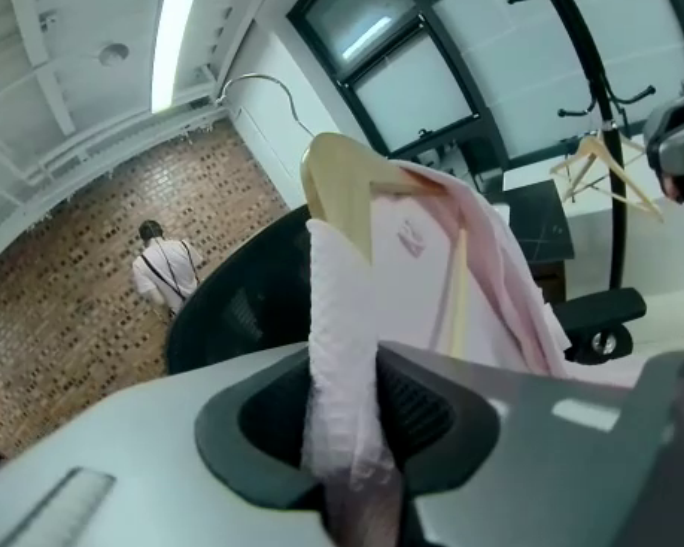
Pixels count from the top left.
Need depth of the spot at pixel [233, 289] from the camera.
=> 18.6 cm
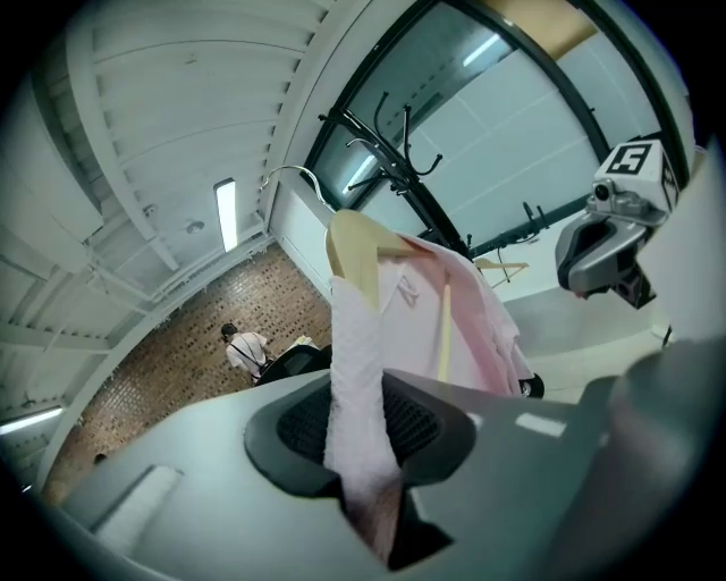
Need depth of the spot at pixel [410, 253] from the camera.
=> 16.7 cm
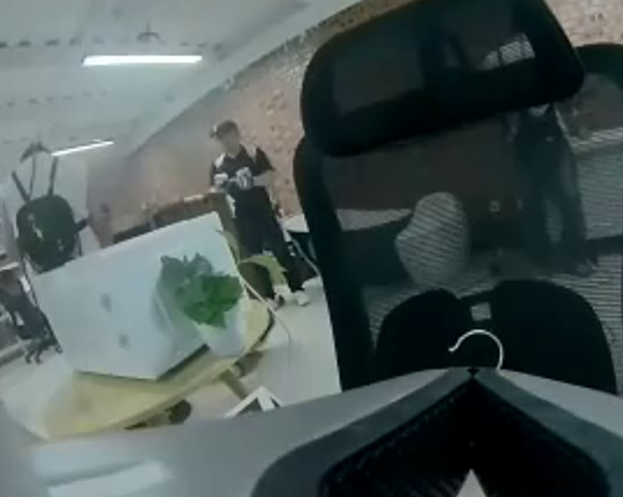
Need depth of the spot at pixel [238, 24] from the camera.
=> 376.0 cm
